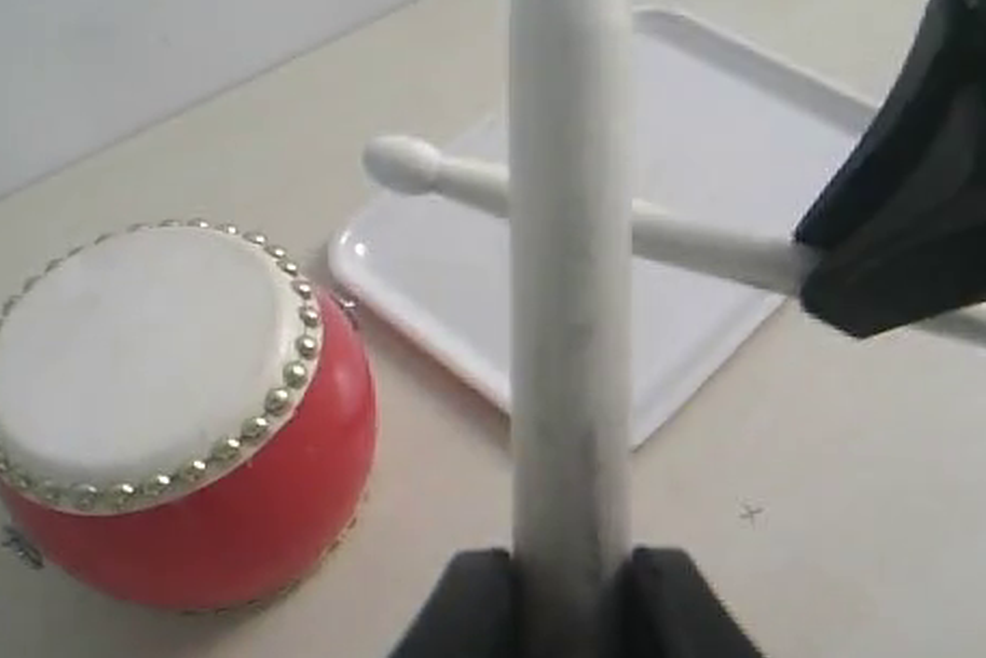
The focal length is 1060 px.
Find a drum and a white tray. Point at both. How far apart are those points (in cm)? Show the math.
Drum: pixel (171, 398), depth: about 35.7 cm
White tray: pixel (747, 134), depth: about 56.0 cm
Difference across the image: about 26.3 cm
Depth difference = 56.0 - 35.7 = 20.3 cm
Distance = sqrt(difference across the image^2 + depth difference^2) = sqrt(26.3^2 + 20.3^2) = 33.2 cm
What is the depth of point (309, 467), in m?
0.38
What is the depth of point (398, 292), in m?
0.51
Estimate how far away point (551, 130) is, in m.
0.11
